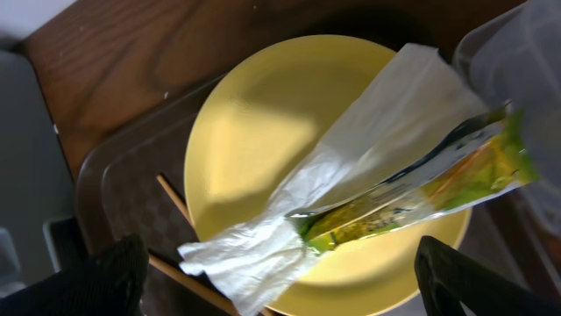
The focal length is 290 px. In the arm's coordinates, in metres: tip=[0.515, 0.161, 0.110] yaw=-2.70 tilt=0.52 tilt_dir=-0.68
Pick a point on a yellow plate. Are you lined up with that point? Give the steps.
Yellow plate: at (283, 96)
Going straight down, the gripper lands at: (310, 218)
Offset right in the image ≈ -0.023 m
Offset up in the image ≈ 0.083 m
Image right, in the arm's axes = (cos(yaw), sin(yaw)) = (cos(-2.70), sin(-2.70)) = (-0.904, -0.427)
Image up, in the arm's axes = (-sin(yaw), cos(yaw)) = (0.427, -0.904)
Move = offset right * image right + offset up * image up = -0.023 * (-0.904, -0.427) + 0.083 * (0.427, -0.904) = (0.056, -0.065) m
Target = tip + move = (0.515, 0.161) + (0.056, -0.065) = (0.571, 0.096) m
Length of the move = sqrt(0.056^2 + (-0.065)^2) = 0.086 m
Lined up (within 0.02 m)? 0.086 >= 0.02, so no
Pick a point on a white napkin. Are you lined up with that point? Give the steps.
White napkin: at (415, 102)
Going straight down, the gripper lands at: (310, 218)
Offset right in the image ≈ 0.059 m
Offset up in the image ≈ 0.067 m
Image right, in the arm's axes = (cos(yaw), sin(yaw)) = (cos(-2.70), sin(-2.70)) = (-0.904, -0.427)
Image up, in the arm's axes = (-sin(yaw), cos(yaw)) = (0.427, -0.904)
Move = offset right * image right + offset up * image up = 0.059 * (-0.904, -0.427) + 0.067 * (0.427, -0.904) = (-0.025, -0.086) m
Target = tip + move = (0.515, 0.161) + (-0.025, -0.086) = (0.490, 0.075) m
Length of the move = sqrt((-0.025)^2 + (-0.086)^2) = 0.090 m
Lined up (within 0.02 m)? 0.090 >= 0.02, so no
